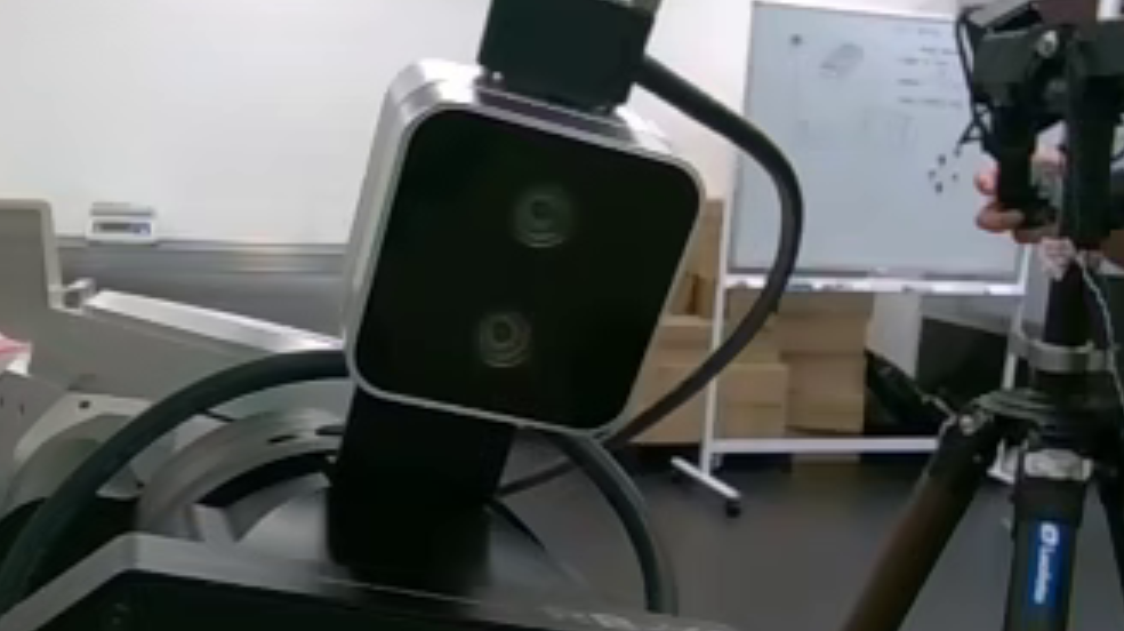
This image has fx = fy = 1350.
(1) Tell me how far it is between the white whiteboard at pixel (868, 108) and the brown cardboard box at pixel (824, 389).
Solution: 110 cm.
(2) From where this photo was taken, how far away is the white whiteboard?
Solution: 469 cm.
